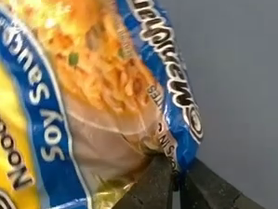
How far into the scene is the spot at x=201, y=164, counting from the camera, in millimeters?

95 millimetres

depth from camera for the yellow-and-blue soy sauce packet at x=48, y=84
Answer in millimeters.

107 millimetres

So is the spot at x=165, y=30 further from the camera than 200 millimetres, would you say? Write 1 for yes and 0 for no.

0

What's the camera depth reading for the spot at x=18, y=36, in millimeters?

111 millimetres

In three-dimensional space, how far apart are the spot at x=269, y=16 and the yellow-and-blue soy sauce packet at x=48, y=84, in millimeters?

117 millimetres

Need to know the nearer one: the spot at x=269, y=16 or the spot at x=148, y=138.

The spot at x=148, y=138

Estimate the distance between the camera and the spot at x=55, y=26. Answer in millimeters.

108 millimetres

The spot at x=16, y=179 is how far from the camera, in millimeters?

109 millimetres

